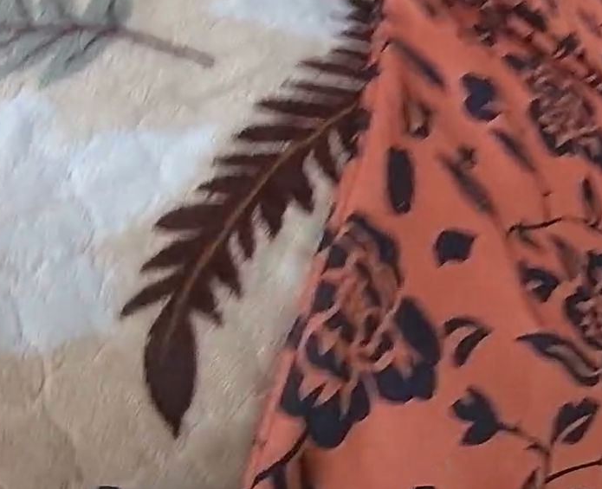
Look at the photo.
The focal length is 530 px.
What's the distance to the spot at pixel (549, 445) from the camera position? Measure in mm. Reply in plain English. Around 171 millimetres.
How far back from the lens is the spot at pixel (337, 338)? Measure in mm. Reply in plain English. Roughly 155 millimetres from the viewpoint.
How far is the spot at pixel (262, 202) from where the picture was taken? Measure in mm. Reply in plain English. Somewhere near 169 millimetres.
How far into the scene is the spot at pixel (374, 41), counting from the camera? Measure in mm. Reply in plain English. Estimated at 220 millimetres.
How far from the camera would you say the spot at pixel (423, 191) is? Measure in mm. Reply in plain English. Around 192 millimetres.
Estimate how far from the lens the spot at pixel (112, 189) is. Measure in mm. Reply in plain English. About 152 millimetres from the camera.
